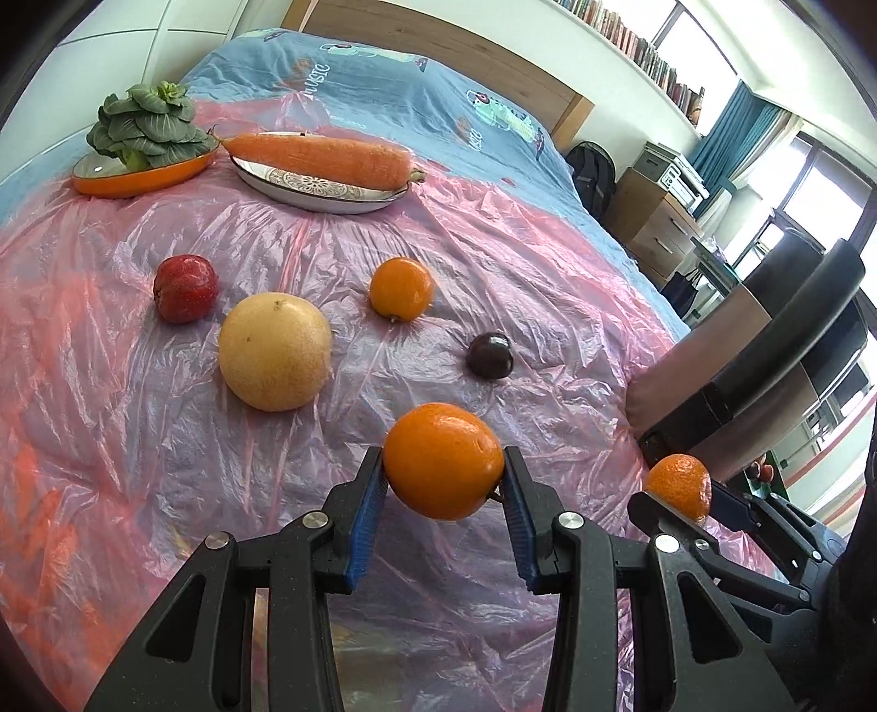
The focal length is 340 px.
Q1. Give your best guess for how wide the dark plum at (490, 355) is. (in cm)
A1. 3 cm

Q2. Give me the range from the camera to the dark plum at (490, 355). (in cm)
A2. The depth is 19 cm.

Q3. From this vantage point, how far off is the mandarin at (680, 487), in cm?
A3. 12 cm.

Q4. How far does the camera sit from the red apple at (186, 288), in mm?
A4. 118 mm from the camera.

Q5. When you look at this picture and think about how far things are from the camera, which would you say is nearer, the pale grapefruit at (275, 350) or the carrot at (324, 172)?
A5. The pale grapefruit.

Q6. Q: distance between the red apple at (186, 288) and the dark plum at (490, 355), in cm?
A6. Roughly 16 cm.

